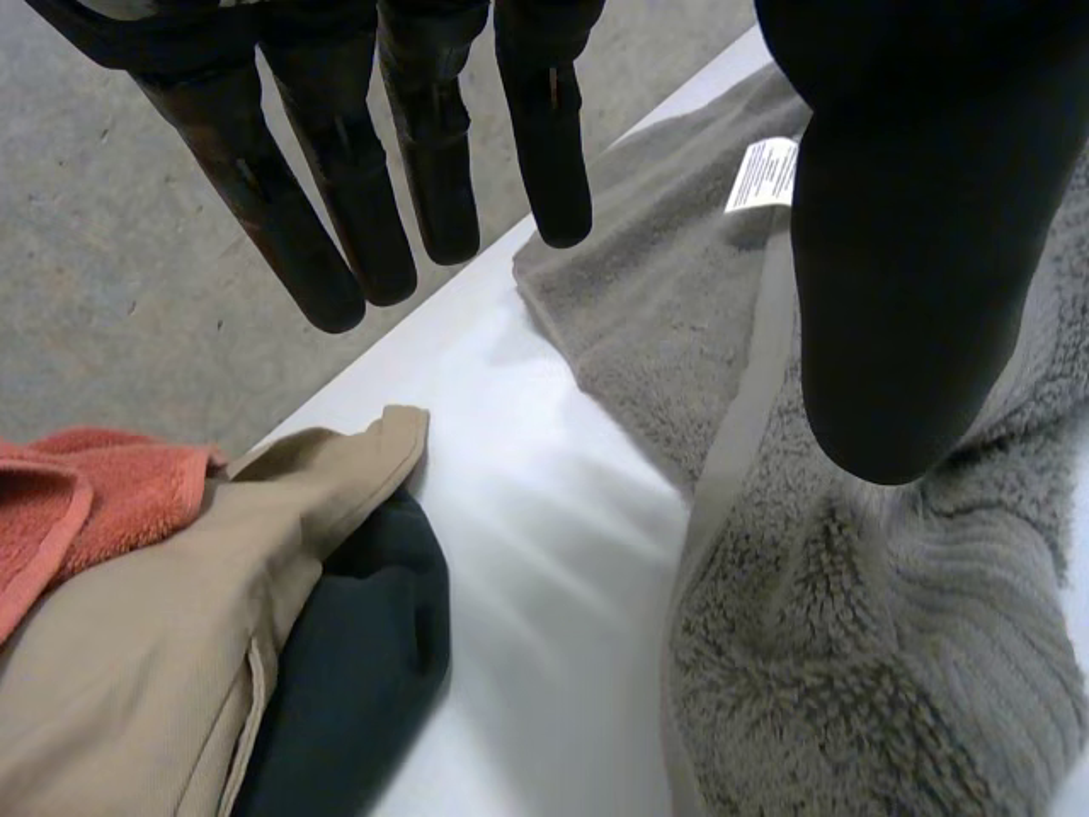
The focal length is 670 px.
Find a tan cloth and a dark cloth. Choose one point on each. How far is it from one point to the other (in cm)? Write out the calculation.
Tan cloth: at (155, 647), depth ~ 19.2 cm
Dark cloth: at (366, 647), depth ~ 21.0 cm
Gap across the image ~ 5.7 cm
Depth gap = 21.0 - 19.2 = 1.8 cm
Distance = sqrt(gap across the image**2 + depth gap**2) = sqrt(5.7**2 + 1.8**2) = 6.0 cm
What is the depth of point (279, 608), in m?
0.216
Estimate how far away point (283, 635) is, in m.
0.212
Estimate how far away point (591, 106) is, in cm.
71.8
